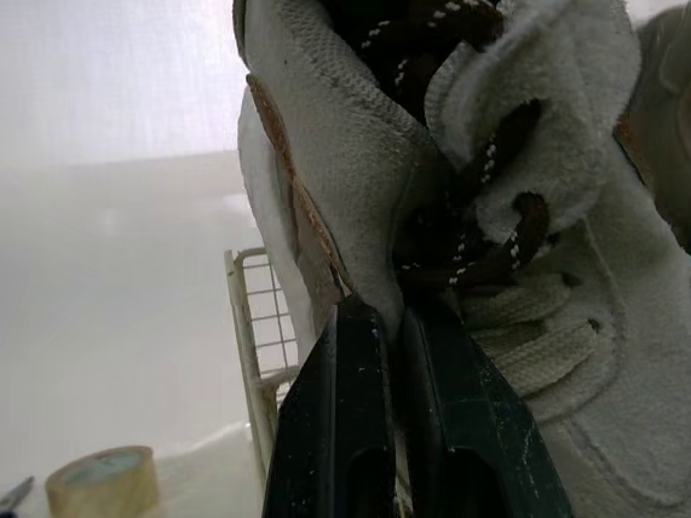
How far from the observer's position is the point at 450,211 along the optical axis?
8.4 cm

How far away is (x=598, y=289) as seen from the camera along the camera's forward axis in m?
0.090

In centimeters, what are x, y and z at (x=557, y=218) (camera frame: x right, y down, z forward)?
(3.5, -0.7, 7.8)

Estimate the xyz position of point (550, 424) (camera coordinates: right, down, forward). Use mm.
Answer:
(37, 30, 85)

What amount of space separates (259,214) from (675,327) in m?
0.108

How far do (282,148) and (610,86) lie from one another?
0.191 feet

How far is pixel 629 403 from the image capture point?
8.6cm

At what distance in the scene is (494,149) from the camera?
69mm

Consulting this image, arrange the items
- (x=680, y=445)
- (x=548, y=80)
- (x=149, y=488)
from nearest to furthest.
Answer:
(x=548, y=80)
(x=680, y=445)
(x=149, y=488)

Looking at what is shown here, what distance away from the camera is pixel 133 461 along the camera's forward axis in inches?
18.49

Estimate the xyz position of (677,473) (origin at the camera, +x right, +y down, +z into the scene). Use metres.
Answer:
(0.061, 0.040, 0.087)

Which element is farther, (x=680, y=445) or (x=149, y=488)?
(x=149, y=488)

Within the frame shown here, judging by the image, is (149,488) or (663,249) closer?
(663,249)

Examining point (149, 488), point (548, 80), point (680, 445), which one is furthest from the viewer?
point (149, 488)

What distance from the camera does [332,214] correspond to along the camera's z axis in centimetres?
8.4

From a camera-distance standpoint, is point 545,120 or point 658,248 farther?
point 658,248

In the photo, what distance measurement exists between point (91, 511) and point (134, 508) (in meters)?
0.037

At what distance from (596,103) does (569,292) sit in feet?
0.123

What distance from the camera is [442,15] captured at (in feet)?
0.216

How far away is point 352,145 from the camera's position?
0.076m

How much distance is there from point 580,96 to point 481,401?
4.3cm

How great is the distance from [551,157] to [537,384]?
4.0 centimetres

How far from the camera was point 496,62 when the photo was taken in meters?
0.062
